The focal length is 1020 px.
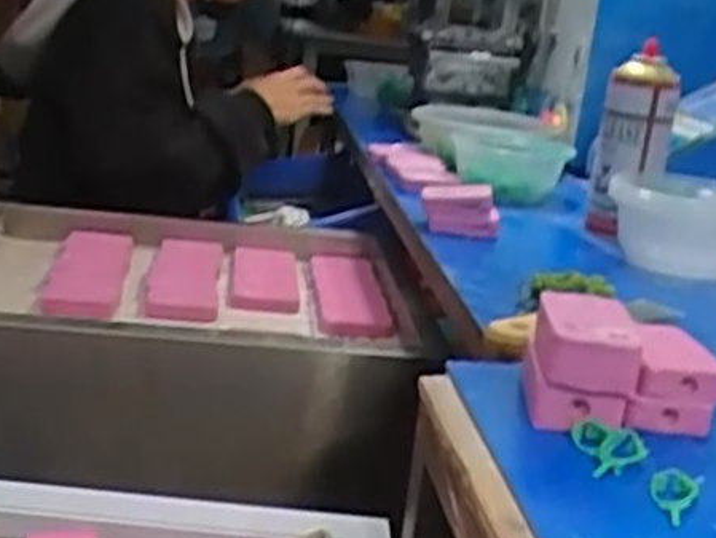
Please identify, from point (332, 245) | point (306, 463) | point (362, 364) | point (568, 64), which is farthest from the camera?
point (568, 64)

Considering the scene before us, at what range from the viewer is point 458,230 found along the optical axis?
905mm

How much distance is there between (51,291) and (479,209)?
1.365ft

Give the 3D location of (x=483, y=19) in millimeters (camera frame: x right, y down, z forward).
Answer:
(164, -324, 1330)

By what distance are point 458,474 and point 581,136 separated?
0.790 m

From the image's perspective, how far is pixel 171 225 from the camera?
1.174 m

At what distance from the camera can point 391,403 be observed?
0.879 metres

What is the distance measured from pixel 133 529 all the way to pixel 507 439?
28.6cm

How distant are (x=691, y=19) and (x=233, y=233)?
58.6 cm

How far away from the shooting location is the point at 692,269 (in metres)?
0.877

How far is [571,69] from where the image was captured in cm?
130.2

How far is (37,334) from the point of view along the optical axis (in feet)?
2.676

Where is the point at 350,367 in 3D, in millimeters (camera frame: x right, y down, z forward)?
(-7, 83, 857)

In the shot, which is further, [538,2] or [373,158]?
[538,2]

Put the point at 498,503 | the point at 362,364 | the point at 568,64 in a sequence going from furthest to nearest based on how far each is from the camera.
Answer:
1. the point at 568,64
2. the point at 362,364
3. the point at 498,503

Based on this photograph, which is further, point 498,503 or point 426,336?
point 426,336

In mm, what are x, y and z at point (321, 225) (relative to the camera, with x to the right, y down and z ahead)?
(-45, -52, 1237)

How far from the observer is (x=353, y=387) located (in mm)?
877

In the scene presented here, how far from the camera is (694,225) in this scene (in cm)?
86.8

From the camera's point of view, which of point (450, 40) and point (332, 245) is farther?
point (450, 40)

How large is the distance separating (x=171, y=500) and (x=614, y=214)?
0.473 metres

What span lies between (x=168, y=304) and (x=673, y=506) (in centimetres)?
61.6

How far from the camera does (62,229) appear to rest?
3.834ft
